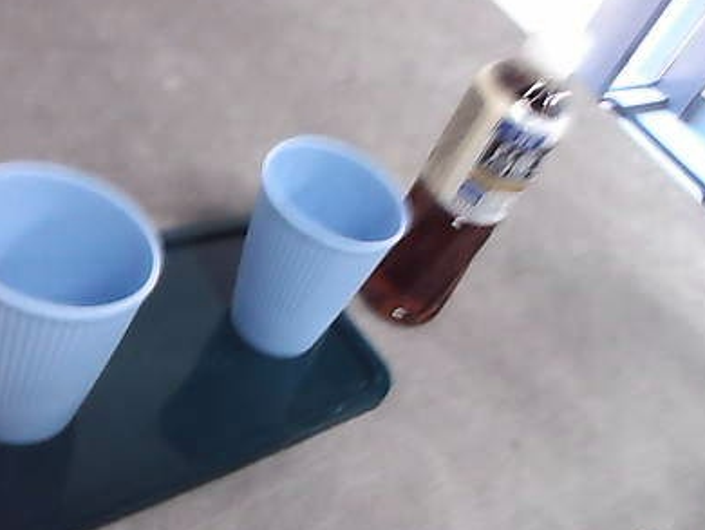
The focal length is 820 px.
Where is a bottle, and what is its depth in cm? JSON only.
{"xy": [505, 125], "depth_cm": 46.2}
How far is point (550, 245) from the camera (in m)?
0.744
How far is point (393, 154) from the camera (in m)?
0.724
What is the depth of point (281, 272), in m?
0.448
